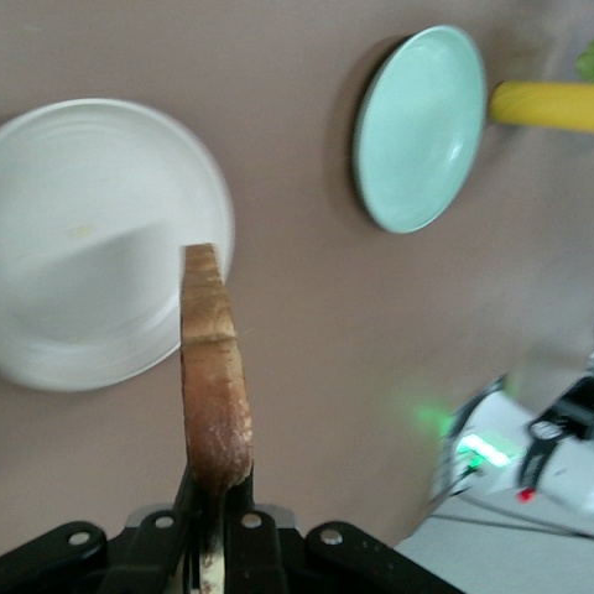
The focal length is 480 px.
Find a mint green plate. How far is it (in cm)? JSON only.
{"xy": [425, 102], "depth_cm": 49.1}
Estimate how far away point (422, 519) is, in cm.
95.9
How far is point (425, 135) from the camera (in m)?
0.508
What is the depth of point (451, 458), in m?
0.894
